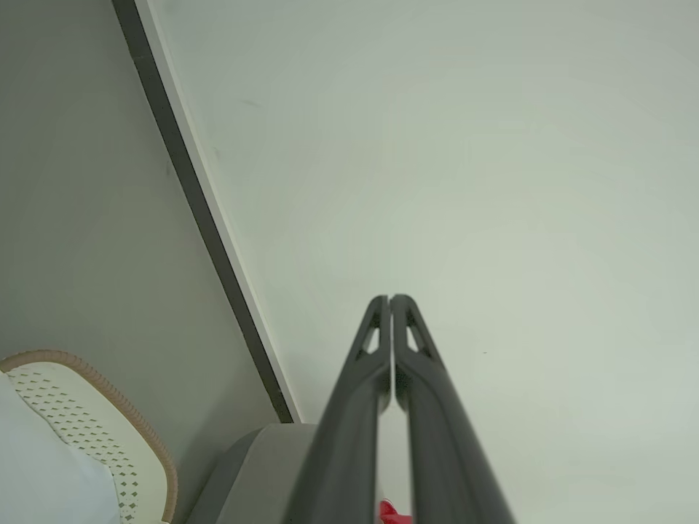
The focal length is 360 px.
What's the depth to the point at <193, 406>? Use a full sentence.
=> From the lens, the point at <193, 406> is about 71.8 cm away.
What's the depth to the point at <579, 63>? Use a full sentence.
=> From the lens, the point at <579, 63> is about 55.0 cm away.
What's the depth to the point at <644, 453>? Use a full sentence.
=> From the lens, the point at <644, 453> is about 86.1 cm away.
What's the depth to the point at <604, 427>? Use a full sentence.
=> From the lens, the point at <604, 427> is about 84.7 cm away.
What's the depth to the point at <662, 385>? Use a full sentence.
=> From the lens, the point at <662, 385> is about 76.3 cm away.
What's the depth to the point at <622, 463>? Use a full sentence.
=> From the lens, the point at <622, 463> is about 89.0 cm away.
